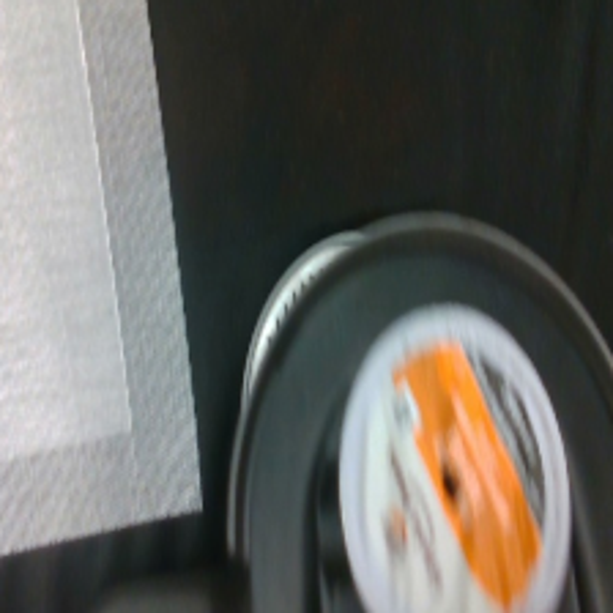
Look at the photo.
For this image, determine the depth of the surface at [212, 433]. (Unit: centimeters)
About 44.0 cm.

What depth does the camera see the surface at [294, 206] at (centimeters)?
43.2 cm or so.

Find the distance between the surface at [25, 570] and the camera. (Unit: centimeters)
Somewhere near 44.5 cm.

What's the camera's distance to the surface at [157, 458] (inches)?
Close to 17.4 in.

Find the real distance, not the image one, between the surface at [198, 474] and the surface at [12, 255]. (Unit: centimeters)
~15.0 cm

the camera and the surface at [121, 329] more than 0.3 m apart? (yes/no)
Yes

